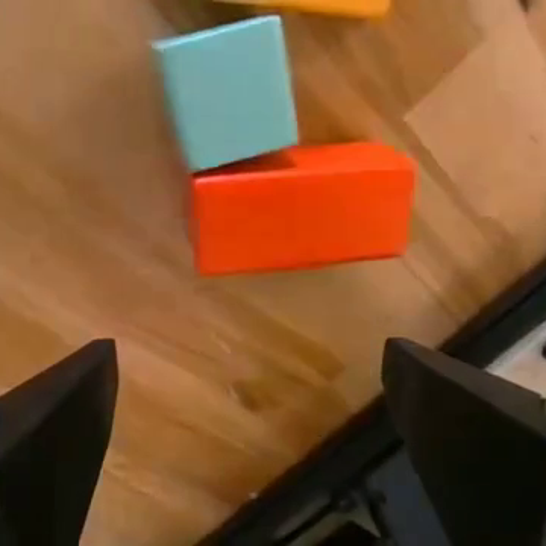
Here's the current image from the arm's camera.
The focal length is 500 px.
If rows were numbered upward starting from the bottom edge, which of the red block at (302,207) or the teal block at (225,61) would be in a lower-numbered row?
the red block
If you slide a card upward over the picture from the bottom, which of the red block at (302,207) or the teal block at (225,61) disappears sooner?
the red block
